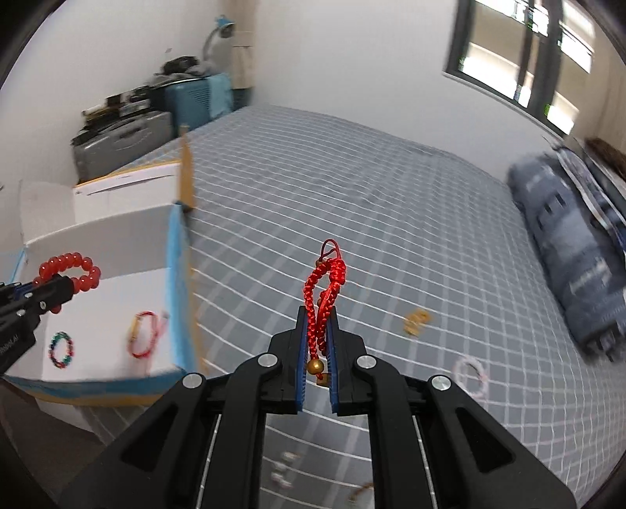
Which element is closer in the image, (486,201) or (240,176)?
(240,176)

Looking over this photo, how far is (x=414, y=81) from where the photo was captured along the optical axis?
79.8 cm

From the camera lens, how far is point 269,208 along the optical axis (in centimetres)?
52.3

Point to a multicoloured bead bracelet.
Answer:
(61,349)

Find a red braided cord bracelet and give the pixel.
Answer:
(325, 290)

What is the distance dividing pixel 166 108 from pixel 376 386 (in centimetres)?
121.8

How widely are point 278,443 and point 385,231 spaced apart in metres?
0.463

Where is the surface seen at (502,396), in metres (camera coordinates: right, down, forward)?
(0.292, 0.223, 0.249)

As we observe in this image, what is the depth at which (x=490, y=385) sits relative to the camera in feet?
0.871

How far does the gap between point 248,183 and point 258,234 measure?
8.84 inches

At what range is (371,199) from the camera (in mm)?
626

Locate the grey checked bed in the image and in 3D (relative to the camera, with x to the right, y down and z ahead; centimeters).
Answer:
[352,196], at (8.9, -15.6, 62.3)

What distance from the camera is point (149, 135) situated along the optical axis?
0.708 metres

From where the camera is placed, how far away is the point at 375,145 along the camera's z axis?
2.959ft

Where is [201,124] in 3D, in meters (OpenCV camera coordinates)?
(-0.564, -0.625, 0.927)

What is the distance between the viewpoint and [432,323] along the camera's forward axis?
1.150 feet

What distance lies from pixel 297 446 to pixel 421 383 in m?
0.223

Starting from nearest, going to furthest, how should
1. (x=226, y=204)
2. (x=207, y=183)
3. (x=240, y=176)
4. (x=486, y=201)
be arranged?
(x=226, y=204) → (x=207, y=183) → (x=240, y=176) → (x=486, y=201)

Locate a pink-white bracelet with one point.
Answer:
(472, 377)

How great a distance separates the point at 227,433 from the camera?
42 mm

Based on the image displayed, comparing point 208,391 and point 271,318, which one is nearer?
point 208,391

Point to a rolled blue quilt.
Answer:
[567,255]
